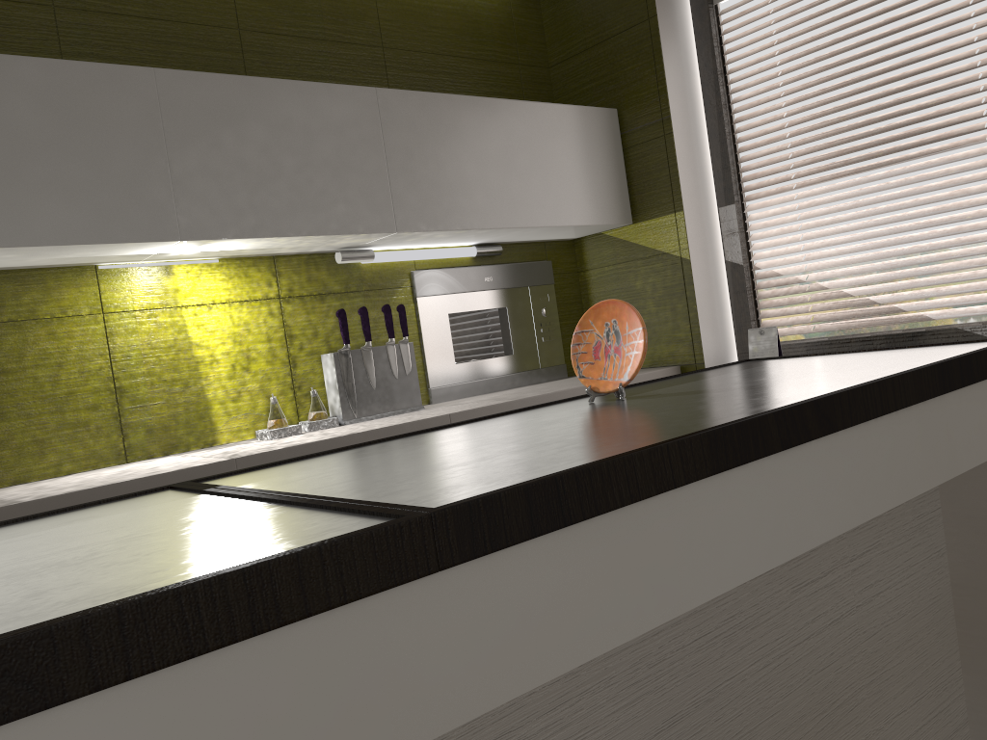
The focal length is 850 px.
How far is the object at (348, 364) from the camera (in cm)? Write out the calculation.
Endpoints: (340, 308), (353, 418)
Physical size ≈ 33.5 cm
Size in pixels = √((353 - 340)² + (418 - 308)²) = 111 px
Distance from the camera = focal length × physical size / size in pixels = 850 × 33.5 / 111 = 256.5 cm
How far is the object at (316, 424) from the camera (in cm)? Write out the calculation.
Endpoints: (299, 427), (338, 421)
Physical size ≈ 12.0 cm
Size in pixels = √((338 - 299)² + (427 - 421)²) = 39 px
Distance from the camera = focal length × physical size / size in pixels = 850 × 12.0 / 39 = 261.5 cm
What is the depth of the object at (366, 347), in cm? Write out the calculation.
Endpoints: (361, 307), (371, 388)
Physical size ≈ 25.2 cm
Size in pixels = √((371 - 361)² + (388 - 307)²) = 82 px
Distance from the camera = focal length × physical size / size in pixels = 850 × 25.2 / 82 = 261.2 cm
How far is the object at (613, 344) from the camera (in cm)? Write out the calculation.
Endpoints: (619, 299), (619, 399)
Physical size ≈ 19.1 cm
Size in pixels = 399 - 299 = 100 px
Distance from the camera = focal length × physical size / size in pixels = 850 × 19.1 / 100 = 162.4 cm
